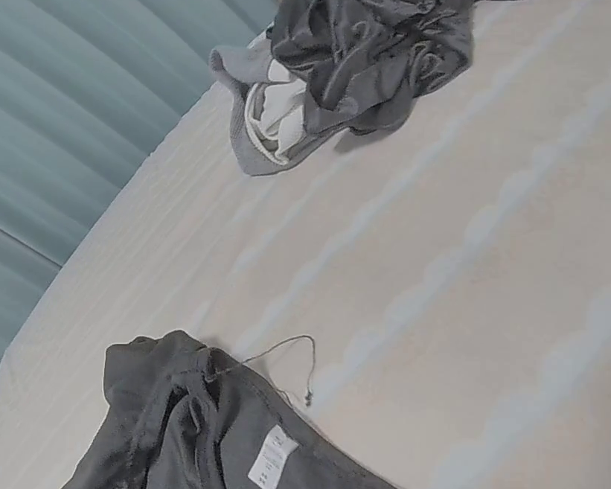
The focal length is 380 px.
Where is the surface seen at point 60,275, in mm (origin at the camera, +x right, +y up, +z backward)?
(-767, -61, -1075)

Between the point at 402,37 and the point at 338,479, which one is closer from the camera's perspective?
the point at 338,479

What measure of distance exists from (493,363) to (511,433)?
0.099 feet

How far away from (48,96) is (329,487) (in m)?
1.545

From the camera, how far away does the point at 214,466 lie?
0.183m

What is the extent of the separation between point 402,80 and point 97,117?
1.330 m

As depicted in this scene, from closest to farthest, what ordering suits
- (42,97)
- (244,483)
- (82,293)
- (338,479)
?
(338,479) < (244,483) < (82,293) < (42,97)

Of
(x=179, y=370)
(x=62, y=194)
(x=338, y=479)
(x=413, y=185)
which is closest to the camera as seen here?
(x=338, y=479)

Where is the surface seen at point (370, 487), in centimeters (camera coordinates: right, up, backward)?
(3.0, -9.6, -13.7)

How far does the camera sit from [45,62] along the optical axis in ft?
3.814

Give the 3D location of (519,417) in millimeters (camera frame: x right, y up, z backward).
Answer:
(82, -58, -126)

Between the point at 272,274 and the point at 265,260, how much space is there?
0.84 inches

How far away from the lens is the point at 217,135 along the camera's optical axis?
660 mm

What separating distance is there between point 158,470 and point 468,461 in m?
0.183

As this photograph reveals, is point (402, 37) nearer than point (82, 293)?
Yes

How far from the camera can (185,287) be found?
36.6 centimetres

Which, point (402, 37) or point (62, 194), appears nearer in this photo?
point (402, 37)

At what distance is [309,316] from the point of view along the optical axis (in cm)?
23.0

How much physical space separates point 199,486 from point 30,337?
3.320 feet

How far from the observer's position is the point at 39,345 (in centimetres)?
73.3

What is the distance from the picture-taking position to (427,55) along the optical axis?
0.311 metres

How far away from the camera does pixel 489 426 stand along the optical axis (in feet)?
0.426

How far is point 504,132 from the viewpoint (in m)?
0.231
